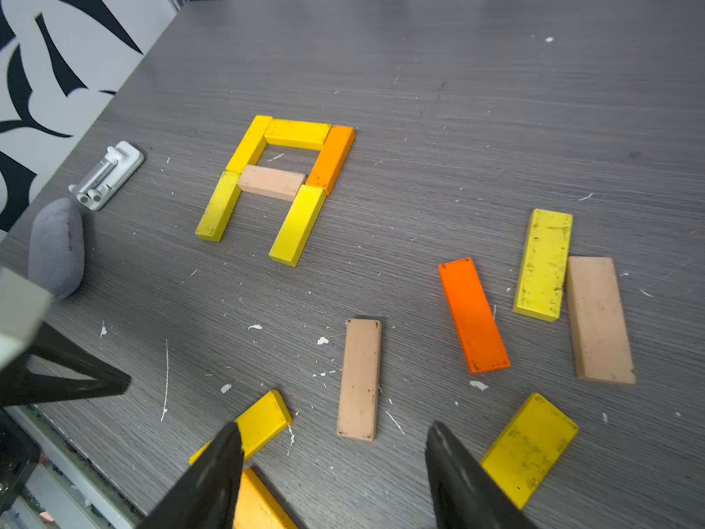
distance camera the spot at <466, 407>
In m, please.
about 0.234 meters
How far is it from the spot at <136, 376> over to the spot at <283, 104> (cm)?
about 38.3 centimeters
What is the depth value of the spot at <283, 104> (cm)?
about 43.8 centimeters
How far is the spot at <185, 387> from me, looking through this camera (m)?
about 0.298 meters
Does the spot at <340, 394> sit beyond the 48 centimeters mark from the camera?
no
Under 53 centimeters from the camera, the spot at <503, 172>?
yes
